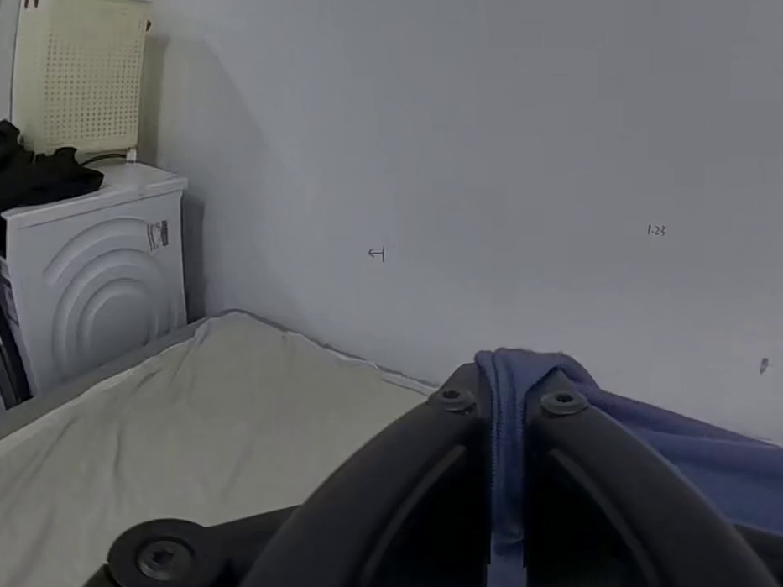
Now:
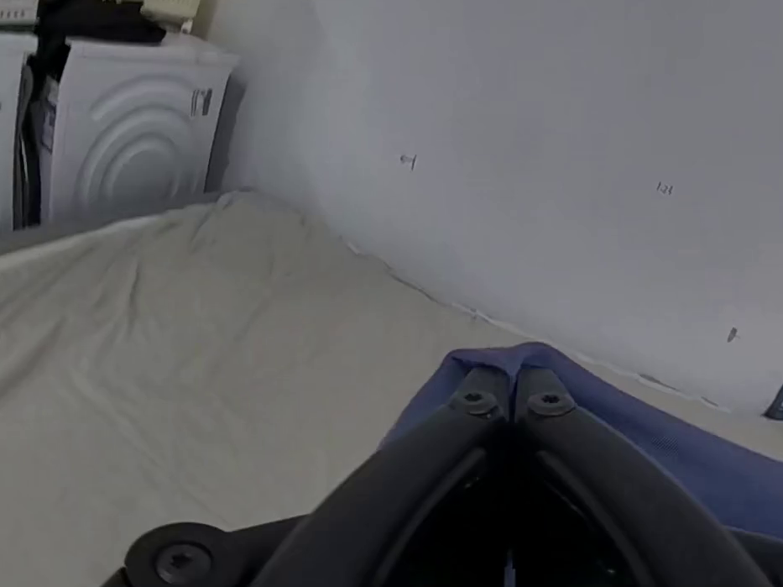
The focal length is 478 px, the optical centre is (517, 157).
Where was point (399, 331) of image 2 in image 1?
hidden
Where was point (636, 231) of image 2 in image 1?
[634, 282]
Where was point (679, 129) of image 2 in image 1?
[657, 162]
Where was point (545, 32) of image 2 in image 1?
[487, 87]
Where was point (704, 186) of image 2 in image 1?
[699, 217]
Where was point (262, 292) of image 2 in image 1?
[246, 435]
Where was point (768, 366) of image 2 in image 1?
out of view
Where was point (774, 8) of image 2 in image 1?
out of view
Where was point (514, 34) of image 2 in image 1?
[454, 97]
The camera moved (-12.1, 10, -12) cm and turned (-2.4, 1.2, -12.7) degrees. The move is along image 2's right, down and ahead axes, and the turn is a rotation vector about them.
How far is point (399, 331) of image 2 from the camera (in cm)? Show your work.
In image 1: hidden, so can't triangulate
Estimated depth ≈ 92.4 cm
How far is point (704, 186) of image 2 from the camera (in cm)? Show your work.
In image 1: (699, 217)
Lens distortion: too large to triangulate
Estimated depth ≈ 112.0 cm
